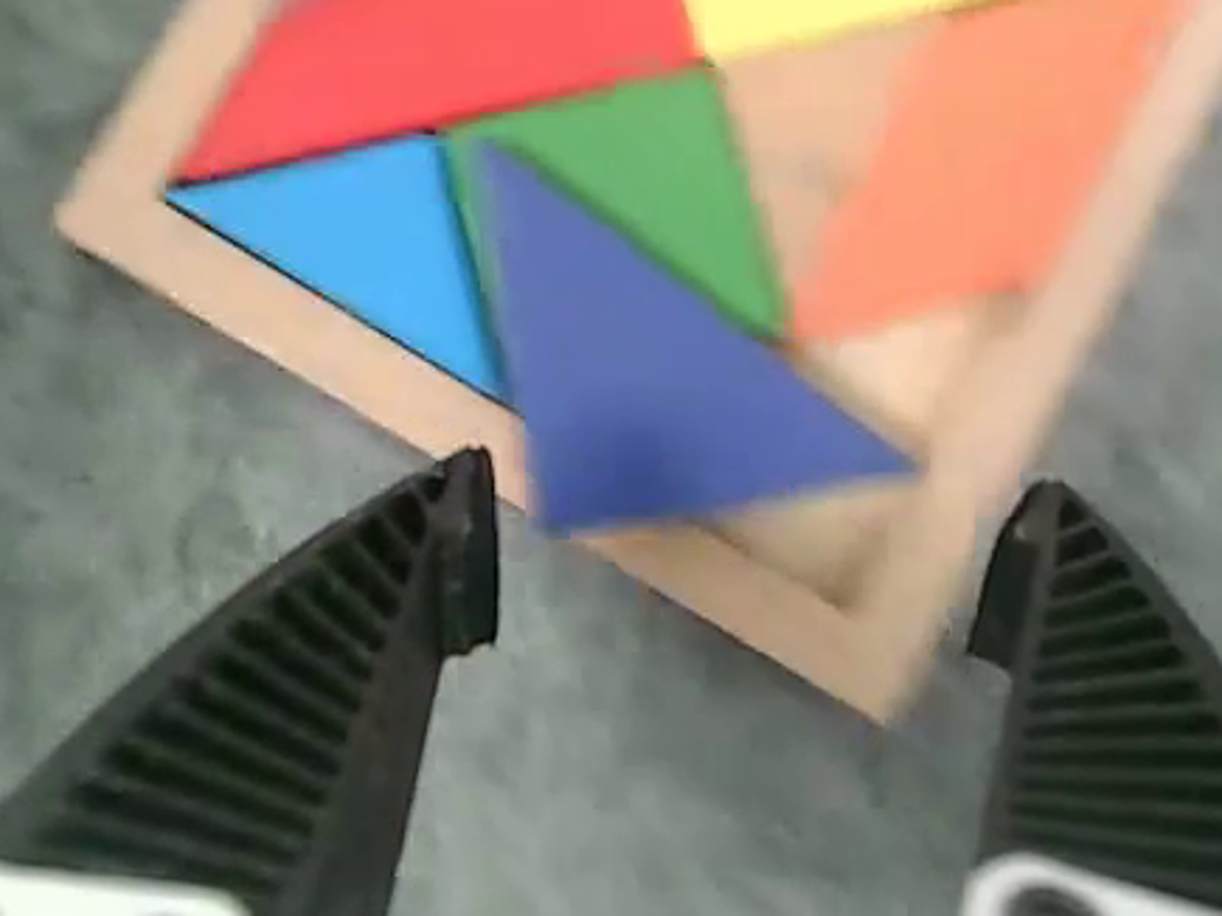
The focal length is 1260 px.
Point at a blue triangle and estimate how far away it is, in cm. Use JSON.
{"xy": [360, 223], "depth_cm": 16.0}
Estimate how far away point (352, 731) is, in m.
0.091
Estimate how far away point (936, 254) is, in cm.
16.6
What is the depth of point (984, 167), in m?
0.168
